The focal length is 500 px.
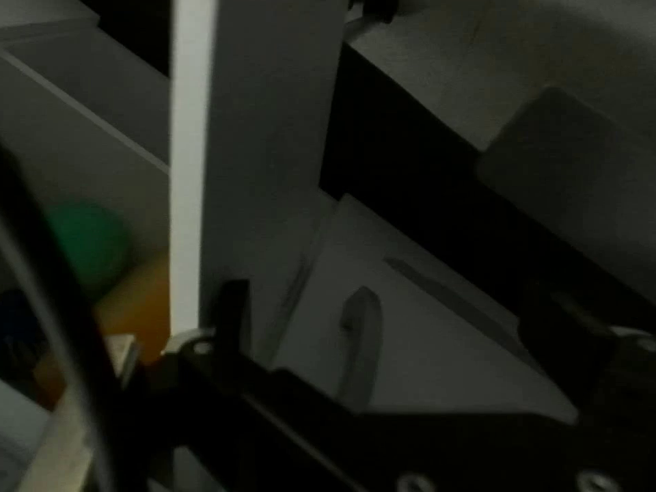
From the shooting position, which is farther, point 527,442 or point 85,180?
point 85,180

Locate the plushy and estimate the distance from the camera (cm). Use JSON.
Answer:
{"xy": [91, 247], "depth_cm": 31.2}

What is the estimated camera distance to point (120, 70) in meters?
0.408

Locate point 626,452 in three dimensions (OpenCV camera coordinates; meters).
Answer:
(0.045, 0.031, 0.078)

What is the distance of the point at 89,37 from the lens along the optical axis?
1.280 ft

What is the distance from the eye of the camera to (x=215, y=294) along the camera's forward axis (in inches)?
5.54

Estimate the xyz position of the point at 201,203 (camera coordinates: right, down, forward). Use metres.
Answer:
(-0.029, -0.010, 0.113)

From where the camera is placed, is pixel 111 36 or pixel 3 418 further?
pixel 111 36

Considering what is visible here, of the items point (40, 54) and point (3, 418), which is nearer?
point (3, 418)

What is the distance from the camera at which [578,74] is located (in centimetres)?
83.2

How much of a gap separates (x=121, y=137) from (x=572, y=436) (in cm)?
31.2

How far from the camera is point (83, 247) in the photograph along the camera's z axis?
309mm

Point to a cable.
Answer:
[5, 199]

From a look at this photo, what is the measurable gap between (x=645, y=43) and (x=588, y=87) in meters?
0.093

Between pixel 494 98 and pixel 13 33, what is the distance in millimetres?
746

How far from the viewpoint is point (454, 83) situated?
2.865 ft

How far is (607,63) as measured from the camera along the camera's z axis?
817mm

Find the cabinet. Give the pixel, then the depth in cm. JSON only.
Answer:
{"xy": [79, 160], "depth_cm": 32.9}

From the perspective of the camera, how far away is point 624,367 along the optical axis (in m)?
0.108

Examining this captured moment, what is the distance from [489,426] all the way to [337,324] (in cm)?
17.8
